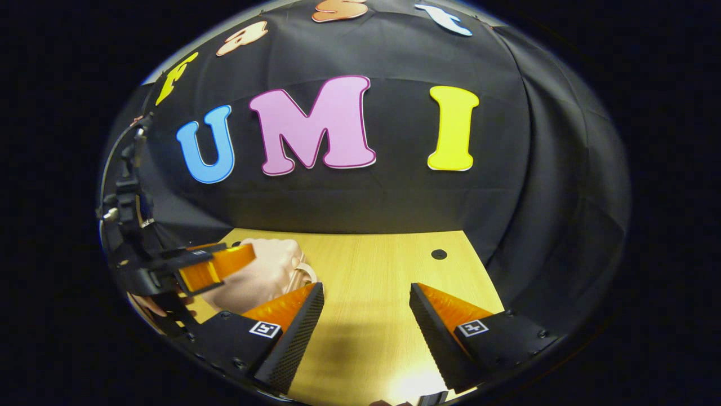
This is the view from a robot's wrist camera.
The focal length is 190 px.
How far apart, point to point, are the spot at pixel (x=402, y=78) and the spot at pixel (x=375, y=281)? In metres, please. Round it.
Roughly 0.66 m in a straight line.

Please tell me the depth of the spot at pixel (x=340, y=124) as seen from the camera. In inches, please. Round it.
Looks like 17 in.

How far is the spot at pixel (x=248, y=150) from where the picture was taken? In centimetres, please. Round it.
Close to 48 cm.

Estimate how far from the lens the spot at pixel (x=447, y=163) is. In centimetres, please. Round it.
Maybe 49 cm.

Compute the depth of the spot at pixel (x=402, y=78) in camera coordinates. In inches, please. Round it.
14 in.

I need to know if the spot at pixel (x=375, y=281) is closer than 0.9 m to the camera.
yes

